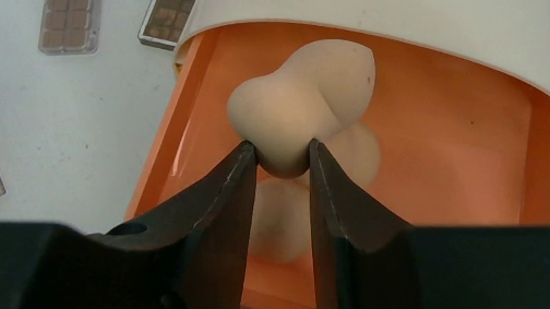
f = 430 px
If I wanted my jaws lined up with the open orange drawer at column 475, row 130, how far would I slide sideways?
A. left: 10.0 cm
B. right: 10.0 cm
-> B
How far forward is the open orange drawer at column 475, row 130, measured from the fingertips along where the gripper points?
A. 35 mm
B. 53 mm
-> B
